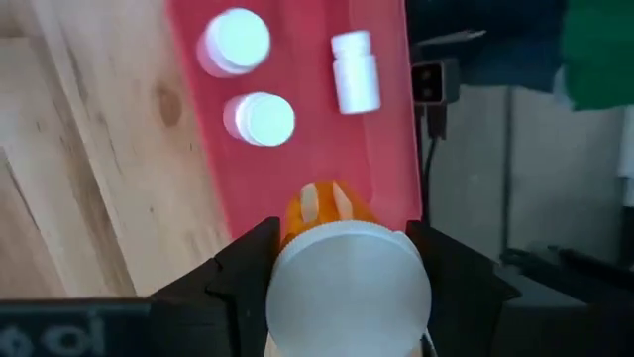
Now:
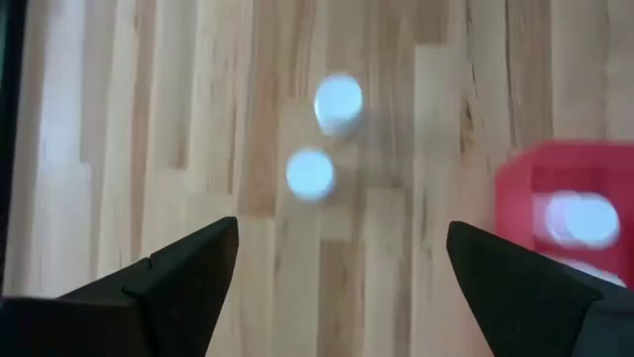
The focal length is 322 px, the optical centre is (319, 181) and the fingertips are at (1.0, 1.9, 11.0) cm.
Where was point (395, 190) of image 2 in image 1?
[12, 41]
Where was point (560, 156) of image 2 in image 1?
out of view
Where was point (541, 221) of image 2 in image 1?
[203, 52]
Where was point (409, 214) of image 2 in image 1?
[53, 73]
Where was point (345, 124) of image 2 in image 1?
out of view
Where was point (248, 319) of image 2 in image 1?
out of view
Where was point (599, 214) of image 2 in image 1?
[251, 31]
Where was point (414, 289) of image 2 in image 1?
[98, 177]
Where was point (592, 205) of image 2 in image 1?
[243, 22]
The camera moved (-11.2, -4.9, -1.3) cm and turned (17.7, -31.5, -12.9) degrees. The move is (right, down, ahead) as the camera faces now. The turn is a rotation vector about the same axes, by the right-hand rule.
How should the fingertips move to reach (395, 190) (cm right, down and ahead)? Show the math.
Same point in image 1: (12, 41)
Lens distortion: small
Corrected for the turn = (12, 41) rotated by (-17.7, 31.5, 12.9) degrees = (276, 140)
Disparity in x = 276 − 395 = -119 px
Pixels from centre = 276 − 319 = -43 px
Depth = (focal length × move right − pixels from centre × move ahead) / disparity = (322 × (-11.2) − (-43) × (-1.3)) / (-119) = (-3606.4 − 55.9) / (-119) = -3662.3 / (-119) = 30.8 cm
Right of the camera = (x − centre x) × depth / focal length = (395 − 319) × 30.8 / 322 = 7.3 cm
Down from the camera = (y − centre y) × depth / focal length = (190 − 181) × 30.8 / 322 = 0.9 cm
Offset = (right, down, depth) − fingertips = (7.3, 0.9, 30.8) − (1.0, 1.9, 11.0) = (6.3, -1.0, 19.8) cm
Between the fingers? no
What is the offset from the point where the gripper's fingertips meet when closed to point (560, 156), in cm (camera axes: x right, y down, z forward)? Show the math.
Same point in image 1: out of view, so can't triangulate
Estimated depth ≈ 25.2 cm
Right of the camera ≈ 19.1 cm
Down from the camera ≈ -2.0 cm
Offset = (right, down, depth) − fingertips = (19.1, -2.0, 25.2) − (1.0, 1.9, 11.0) = (18.1, -3.9, 14.2) cm
Between the fingers? no
